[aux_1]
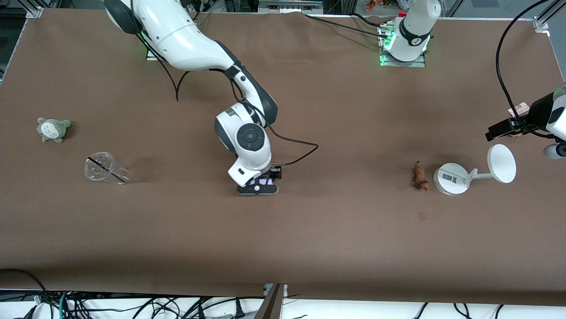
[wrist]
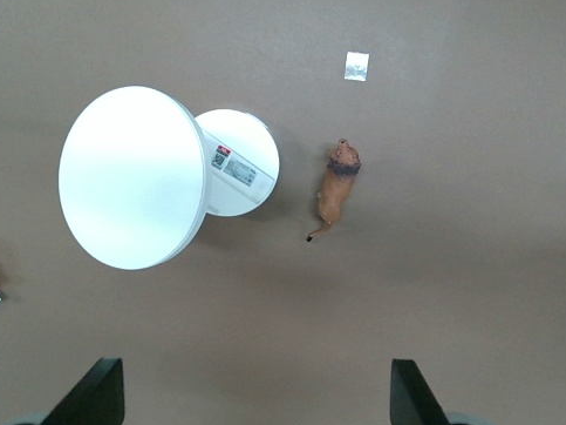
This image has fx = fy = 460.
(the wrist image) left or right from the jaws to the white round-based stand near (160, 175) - left
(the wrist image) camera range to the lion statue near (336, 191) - 18.8 in
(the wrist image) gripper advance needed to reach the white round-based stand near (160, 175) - 4.7 in
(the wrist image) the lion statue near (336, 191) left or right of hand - right
